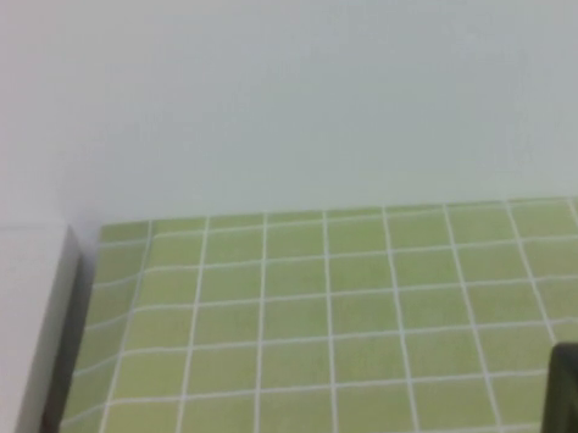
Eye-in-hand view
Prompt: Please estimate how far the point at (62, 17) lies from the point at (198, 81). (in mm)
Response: Somewhere around 108 millimeters.

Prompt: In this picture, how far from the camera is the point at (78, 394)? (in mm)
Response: About 552 millimeters.

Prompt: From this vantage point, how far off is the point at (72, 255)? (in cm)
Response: The camera is 70 centimeters from the point at (72, 255).

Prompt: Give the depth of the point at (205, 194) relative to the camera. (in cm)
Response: Roughly 67 centimeters from the viewpoint.

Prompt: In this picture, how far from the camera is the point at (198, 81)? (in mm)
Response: Around 591 millimeters.

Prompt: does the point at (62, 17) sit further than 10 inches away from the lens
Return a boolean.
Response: true

